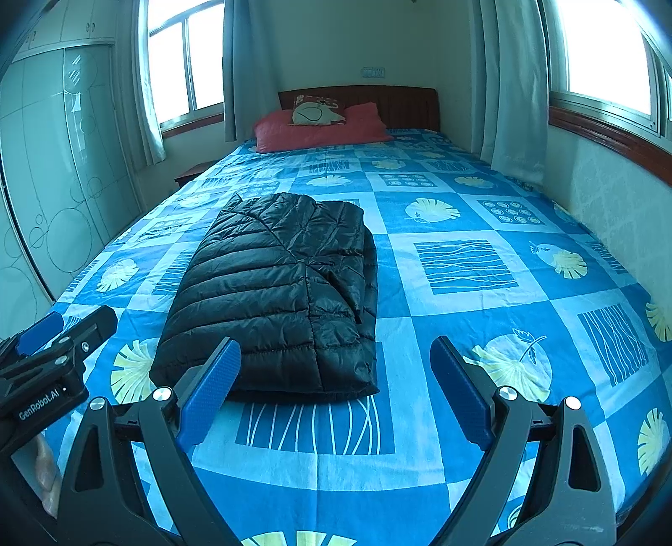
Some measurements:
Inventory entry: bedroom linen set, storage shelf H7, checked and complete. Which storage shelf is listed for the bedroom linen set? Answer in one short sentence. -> The bedroom linen set is listed on shelf H7.
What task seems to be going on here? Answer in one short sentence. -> A black quilted garment seems to be being folded on a bed.
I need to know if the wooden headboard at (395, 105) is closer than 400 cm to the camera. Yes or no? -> Yes.
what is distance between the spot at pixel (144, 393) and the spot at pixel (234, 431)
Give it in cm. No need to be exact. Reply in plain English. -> Looks like 15 cm.
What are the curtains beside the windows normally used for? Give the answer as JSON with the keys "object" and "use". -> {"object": "curtains", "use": "blocking light and giving privacy"}
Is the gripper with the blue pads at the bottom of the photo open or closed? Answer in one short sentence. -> The gripper is open.
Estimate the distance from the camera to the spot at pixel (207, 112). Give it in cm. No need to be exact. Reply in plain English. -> I'd say 171 cm.
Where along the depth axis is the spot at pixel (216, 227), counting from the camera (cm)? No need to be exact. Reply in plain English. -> 41 cm.
